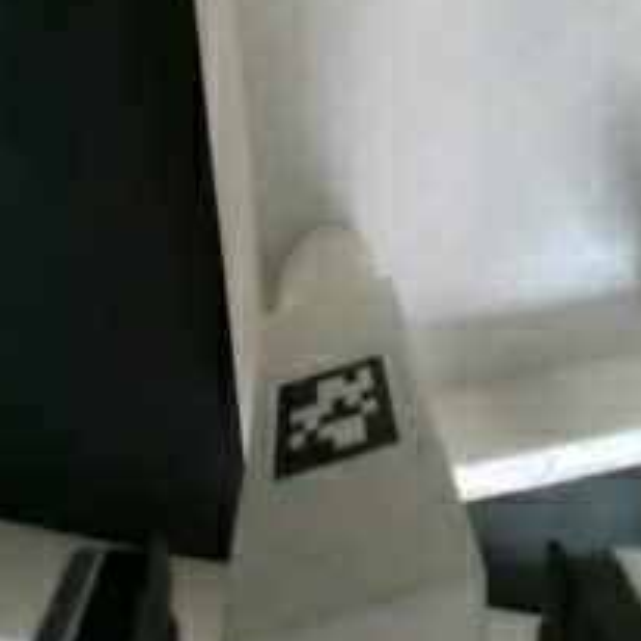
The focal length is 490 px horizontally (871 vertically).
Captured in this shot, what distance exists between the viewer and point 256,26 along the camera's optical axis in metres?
0.130

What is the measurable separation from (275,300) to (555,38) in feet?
0.288

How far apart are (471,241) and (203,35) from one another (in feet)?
0.273

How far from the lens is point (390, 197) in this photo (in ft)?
0.464

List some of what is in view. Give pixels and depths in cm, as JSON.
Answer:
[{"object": "slab", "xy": [437, 138], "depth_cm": 13.8}]

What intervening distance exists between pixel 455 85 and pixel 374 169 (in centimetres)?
2.5

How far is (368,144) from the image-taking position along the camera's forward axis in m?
0.138

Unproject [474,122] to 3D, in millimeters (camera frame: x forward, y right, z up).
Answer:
(138, 43, 31)

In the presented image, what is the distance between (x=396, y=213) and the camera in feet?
0.467

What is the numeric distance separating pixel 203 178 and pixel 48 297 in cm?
5.1

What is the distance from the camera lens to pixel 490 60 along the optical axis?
0.442ft

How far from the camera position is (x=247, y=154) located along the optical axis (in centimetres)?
13.6

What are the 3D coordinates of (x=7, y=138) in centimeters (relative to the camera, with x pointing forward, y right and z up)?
(13.6, -8.6, 2.8)

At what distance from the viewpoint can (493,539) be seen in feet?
0.560

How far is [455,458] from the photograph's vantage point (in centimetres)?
13.1
